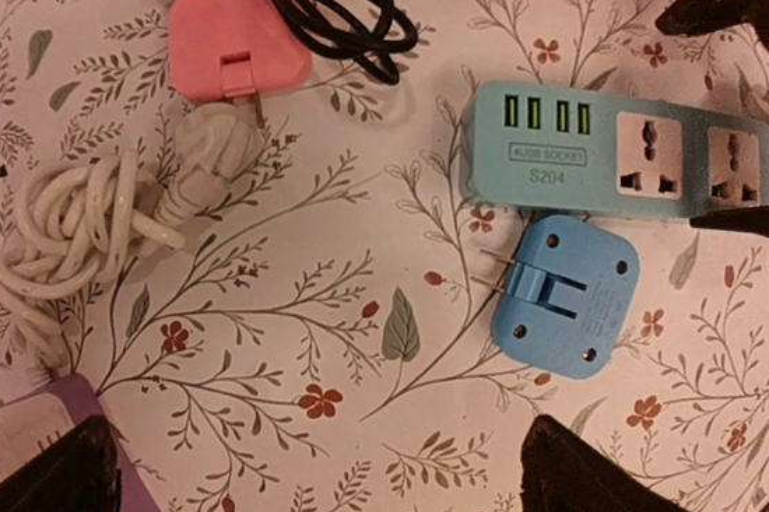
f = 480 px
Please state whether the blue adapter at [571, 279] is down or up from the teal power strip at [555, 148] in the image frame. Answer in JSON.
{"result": "down"}
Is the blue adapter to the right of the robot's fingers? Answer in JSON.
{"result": true}
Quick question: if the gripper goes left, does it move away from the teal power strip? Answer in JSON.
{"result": true}
